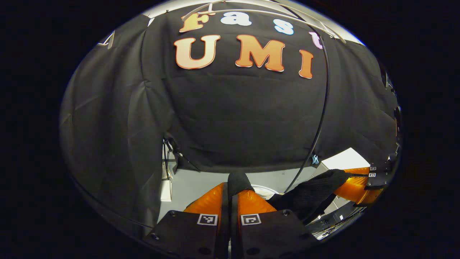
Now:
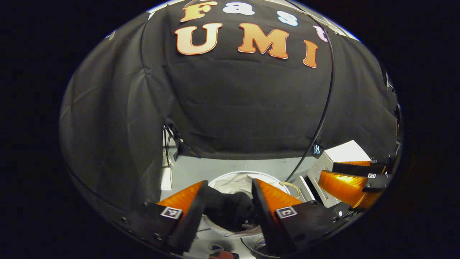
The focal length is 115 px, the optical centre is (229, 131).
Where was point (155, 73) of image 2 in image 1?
[155, 86]
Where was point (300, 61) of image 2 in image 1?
[296, 72]
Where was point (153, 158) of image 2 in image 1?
[153, 170]
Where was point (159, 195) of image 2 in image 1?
[159, 205]
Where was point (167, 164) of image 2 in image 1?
[167, 177]
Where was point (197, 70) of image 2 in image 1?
[196, 85]
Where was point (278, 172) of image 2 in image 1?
[277, 183]
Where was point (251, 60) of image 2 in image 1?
[248, 74]
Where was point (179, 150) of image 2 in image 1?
[178, 164]
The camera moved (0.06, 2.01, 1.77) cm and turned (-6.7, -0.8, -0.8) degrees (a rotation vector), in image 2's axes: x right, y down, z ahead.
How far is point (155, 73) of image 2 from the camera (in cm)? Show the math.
Same point in image 1: (155, 86)
Lens distortion: too large to triangulate
Depth by eye ≈ 60.6 cm
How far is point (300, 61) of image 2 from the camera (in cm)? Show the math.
Same point in image 1: (296, 72)
Lens distortion: too large to triangulate
Depth by eye ≈ 57.2 cm
